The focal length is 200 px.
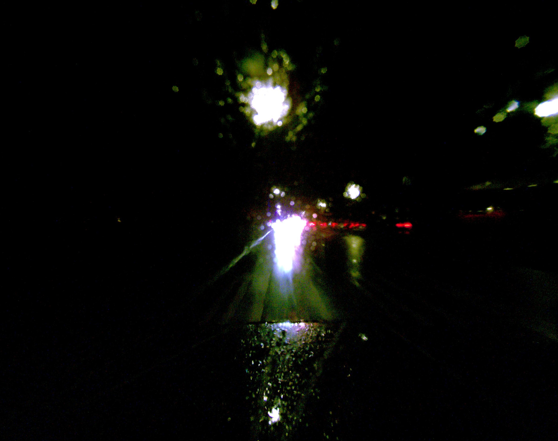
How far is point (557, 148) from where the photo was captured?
2106cm

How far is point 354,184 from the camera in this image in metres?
79.9

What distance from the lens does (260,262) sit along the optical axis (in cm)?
817

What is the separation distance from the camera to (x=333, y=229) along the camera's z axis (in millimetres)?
31542

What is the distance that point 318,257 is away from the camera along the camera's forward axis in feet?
29.5

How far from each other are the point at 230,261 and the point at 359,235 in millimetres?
14314

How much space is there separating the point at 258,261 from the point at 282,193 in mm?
22478

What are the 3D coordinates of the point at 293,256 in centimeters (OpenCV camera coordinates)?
(65, 163, 951)

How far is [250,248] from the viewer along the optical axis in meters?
11.7

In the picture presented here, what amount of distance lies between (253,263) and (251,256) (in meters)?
1.69

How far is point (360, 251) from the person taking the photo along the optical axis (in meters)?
10.4

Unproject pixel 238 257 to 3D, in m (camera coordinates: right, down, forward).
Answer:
(-1.88, 1.54, 8.80)

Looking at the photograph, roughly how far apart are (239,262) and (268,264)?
1.45 meters

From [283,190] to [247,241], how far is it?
1517 cm

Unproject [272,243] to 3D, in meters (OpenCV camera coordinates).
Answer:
(-0.61, 1.61, 14.97)

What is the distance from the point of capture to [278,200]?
4924cm

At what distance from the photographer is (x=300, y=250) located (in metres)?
11.3

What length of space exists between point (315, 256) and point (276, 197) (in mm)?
40498
